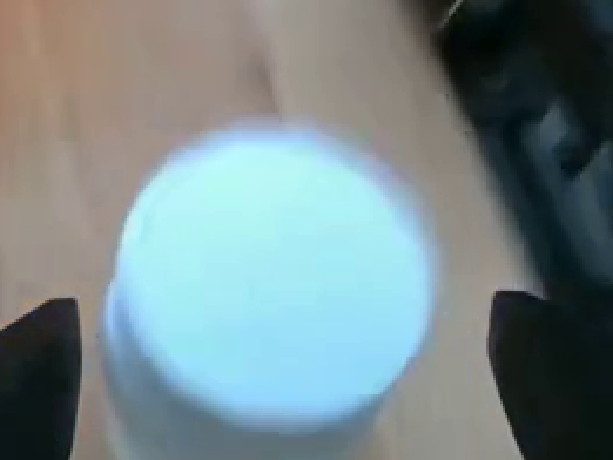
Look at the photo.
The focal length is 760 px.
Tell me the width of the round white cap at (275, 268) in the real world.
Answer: 3.5 cm
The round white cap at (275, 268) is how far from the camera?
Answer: 8.4 cm
